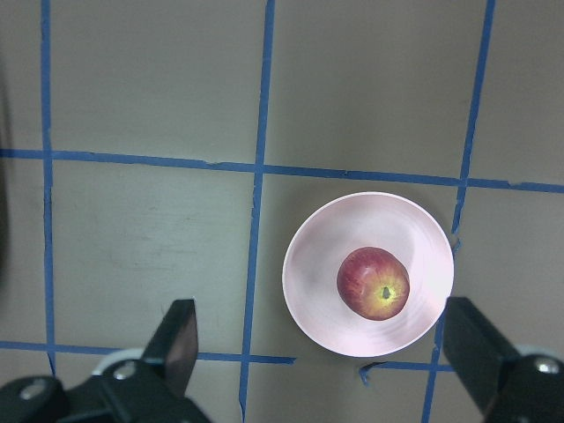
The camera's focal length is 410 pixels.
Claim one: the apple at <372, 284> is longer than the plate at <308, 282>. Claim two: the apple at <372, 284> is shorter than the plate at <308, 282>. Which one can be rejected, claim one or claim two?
claim one
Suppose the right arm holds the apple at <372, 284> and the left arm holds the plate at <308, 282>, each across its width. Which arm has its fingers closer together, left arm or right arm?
right arm
